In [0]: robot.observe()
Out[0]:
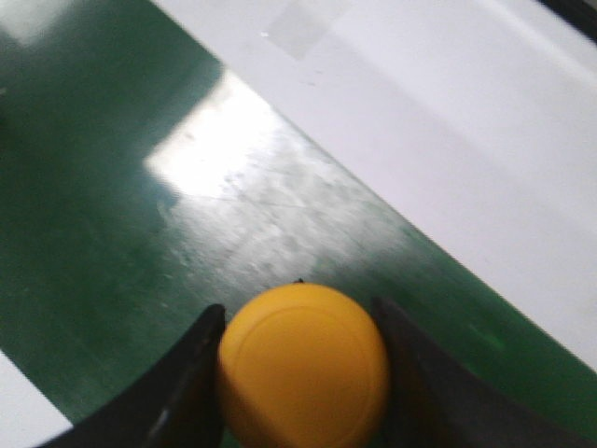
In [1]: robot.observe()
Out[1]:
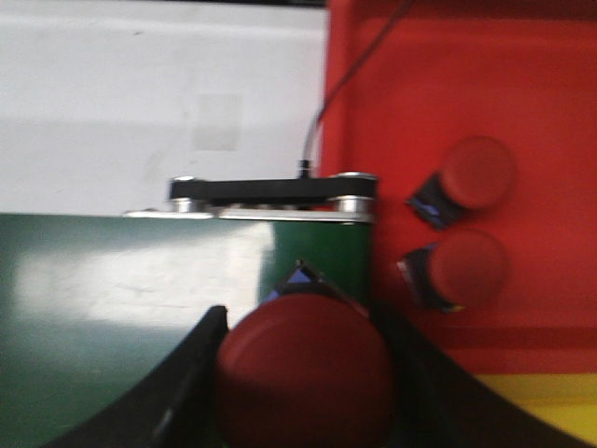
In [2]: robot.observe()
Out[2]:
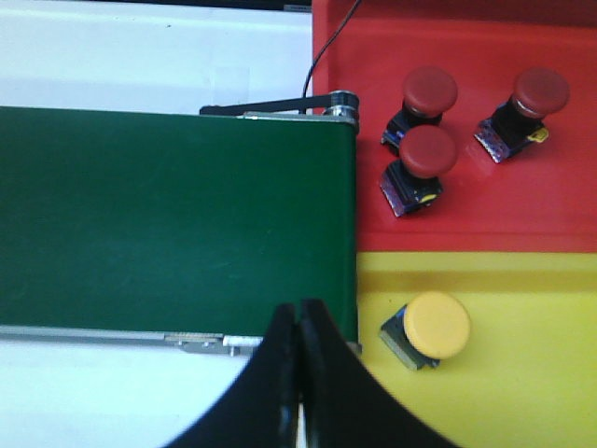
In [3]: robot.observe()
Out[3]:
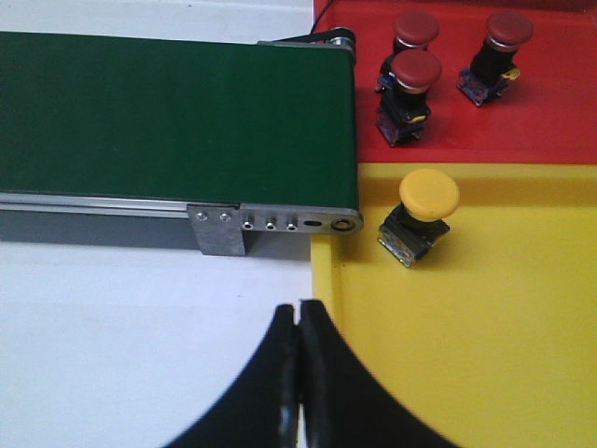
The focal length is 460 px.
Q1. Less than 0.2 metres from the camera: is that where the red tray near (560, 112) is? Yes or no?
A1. no

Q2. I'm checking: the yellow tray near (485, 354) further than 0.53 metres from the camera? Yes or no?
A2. no

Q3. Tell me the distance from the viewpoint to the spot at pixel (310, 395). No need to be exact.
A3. 0.09 metres

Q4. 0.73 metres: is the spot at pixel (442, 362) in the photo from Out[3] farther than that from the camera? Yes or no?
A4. no

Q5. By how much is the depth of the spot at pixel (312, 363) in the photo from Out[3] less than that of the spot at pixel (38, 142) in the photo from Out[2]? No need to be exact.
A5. 0.22 metres

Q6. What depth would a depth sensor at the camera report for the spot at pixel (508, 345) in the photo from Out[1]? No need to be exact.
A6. 0.26 metres

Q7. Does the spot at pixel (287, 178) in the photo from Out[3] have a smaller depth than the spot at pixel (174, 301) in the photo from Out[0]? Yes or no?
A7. no

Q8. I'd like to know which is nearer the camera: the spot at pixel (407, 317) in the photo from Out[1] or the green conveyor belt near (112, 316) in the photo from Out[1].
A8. the green conveyor belt near (112, 316) in the photo from Out[1]

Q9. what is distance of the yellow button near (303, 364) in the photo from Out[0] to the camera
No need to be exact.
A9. 0.09 metres

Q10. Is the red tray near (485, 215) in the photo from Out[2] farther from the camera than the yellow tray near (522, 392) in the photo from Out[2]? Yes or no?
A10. yes

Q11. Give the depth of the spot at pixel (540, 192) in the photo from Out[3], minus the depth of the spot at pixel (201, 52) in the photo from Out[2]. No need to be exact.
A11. -0.05 metres

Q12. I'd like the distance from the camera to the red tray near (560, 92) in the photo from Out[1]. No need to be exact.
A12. 0.32 metres

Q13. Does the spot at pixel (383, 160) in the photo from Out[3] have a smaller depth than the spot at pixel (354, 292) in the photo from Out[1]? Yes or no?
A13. no

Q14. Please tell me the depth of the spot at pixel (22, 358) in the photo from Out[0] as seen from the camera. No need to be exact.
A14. 0.19 metres

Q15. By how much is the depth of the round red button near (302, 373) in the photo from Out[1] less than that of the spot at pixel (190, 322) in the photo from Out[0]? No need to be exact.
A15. 0.11 metres

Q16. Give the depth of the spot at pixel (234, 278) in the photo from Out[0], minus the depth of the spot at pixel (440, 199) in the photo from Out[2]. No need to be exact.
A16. -0.18 metres

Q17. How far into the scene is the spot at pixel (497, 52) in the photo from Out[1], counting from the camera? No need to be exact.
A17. 0.33 metres

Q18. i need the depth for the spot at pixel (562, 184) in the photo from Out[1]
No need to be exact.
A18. 0.31 metres

